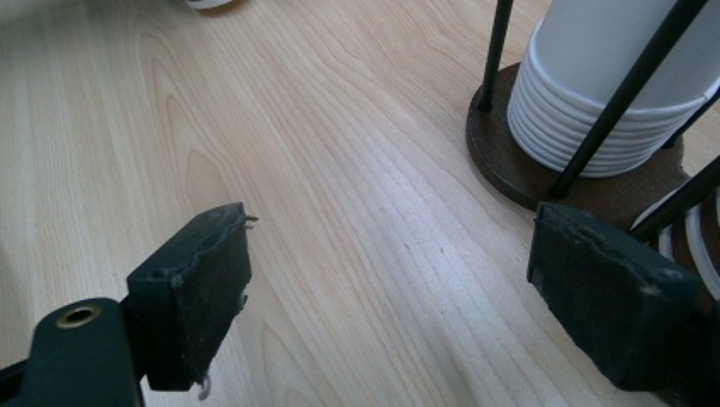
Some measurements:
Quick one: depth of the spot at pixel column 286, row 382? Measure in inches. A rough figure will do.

7

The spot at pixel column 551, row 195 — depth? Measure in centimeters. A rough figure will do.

18

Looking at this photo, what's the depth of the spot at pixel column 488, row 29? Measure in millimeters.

262

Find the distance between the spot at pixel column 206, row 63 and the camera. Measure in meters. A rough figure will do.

0.28

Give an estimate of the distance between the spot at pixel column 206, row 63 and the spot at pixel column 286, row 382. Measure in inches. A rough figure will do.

9

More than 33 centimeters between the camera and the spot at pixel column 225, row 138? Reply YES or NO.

NO

